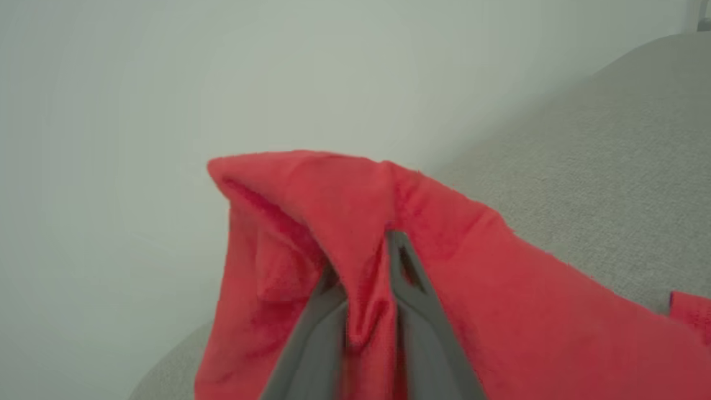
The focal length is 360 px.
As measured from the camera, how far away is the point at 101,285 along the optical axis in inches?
14.62

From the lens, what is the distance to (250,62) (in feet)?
1.151

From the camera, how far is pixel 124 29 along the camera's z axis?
0.970 ft

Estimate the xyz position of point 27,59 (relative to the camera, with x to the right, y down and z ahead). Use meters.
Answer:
(-0.257, -0.111, 0.276)

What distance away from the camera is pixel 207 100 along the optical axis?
13.72 inches

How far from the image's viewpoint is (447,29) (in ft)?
1.449

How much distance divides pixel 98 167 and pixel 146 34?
128 millimetres

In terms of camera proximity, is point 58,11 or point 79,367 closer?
point 58,11

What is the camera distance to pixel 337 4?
36.7cm

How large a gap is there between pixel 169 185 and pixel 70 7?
0.166 meters

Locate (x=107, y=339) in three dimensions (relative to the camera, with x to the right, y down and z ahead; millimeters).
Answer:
(-277, 156, 388)

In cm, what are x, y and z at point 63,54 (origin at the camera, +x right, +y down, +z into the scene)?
(-23.4, -11.7, 28.4)

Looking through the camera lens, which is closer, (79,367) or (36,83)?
(36,83)

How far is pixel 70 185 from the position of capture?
0.324m

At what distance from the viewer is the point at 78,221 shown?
0.340 meters

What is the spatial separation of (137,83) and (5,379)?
13.69 inches

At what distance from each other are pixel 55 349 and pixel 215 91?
326mm

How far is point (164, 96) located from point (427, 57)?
0.302m

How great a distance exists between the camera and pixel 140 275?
38.6cm

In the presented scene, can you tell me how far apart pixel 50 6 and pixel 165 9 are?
0.081 meters

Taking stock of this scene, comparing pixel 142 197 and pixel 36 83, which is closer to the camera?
pixel 36 83
